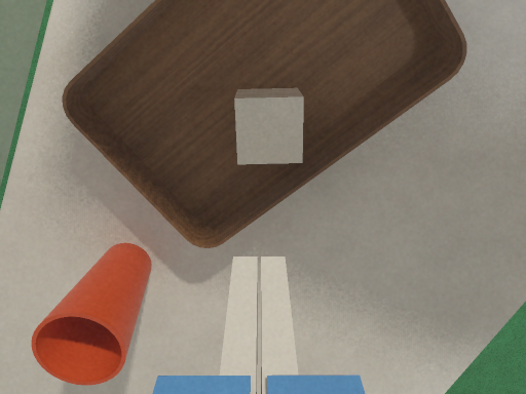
What planar nudge makes the fingers point straight at the cube (metres)? Leave out the unit. Count right and down as positive.
(0.007, -0.008)
Along the approach direction, how far must the gripper still advance to reach the cup (metres)? Leave out the unit.
0.138
How far am I from the tray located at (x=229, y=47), measured at the fingertips (metres)? Leave out the unit.
0.242
